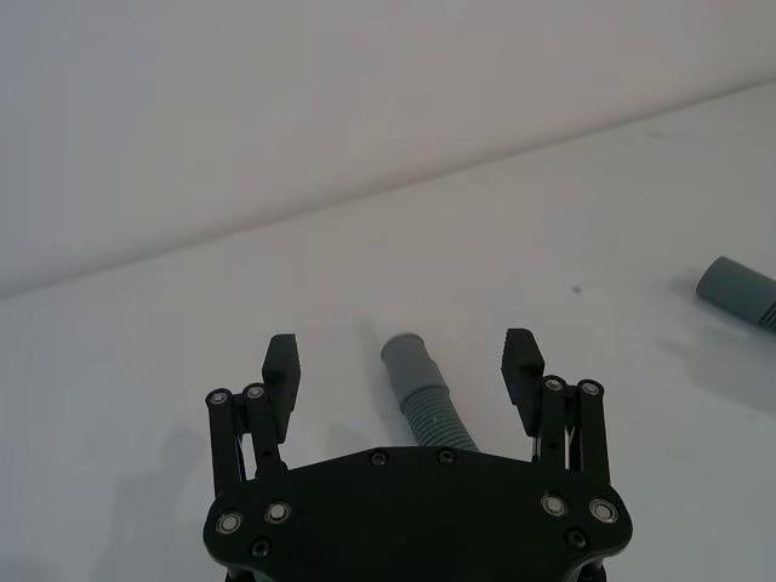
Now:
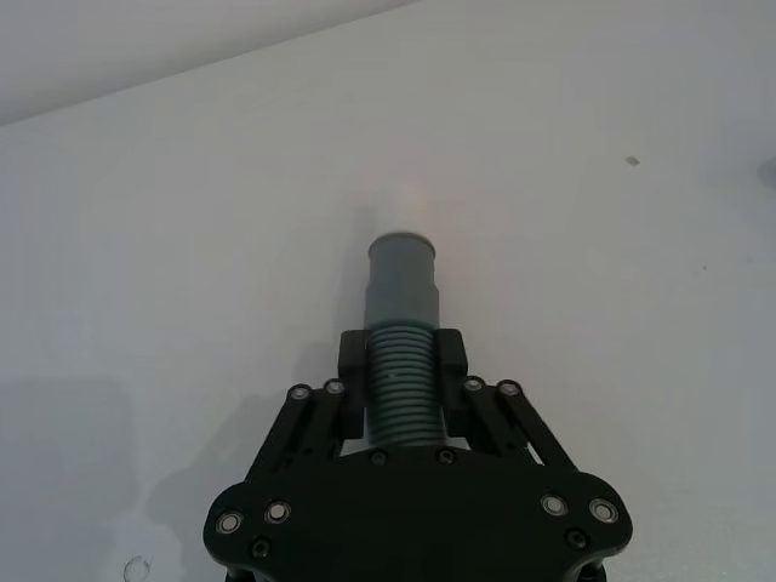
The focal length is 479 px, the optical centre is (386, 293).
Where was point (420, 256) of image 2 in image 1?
[425, 348]
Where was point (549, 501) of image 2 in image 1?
on the gripper
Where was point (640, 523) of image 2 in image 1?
hidden
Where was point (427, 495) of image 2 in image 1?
on the gripper
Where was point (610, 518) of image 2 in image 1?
on the gripper
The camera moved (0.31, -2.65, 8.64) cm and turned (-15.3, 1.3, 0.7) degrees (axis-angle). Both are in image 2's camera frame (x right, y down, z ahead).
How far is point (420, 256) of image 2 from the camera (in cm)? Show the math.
In image 1: (425, 348)
Lens distortion: small
Corrected for the turn = (425, 348) rotated by (15.3, -1.3, -0.7) degrees = (414, 219)
Parallax in y = 219 - 256 = -37 px
Pixels from centre = 219 - 293 = -74 px
Depth = (focal length * move down - pixels from centre * move ahead) / parallax = (479 * (-2.65) - (-74) * 8.64) / (-37) = (-1269.35 - (-639.36)) / (-37) = -629.99 / (-37) = 17.0 cm
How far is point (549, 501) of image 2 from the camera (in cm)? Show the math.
In image 1: it moves with the camera, so can't triangulate
Estimated depth ~ 10.4 cm
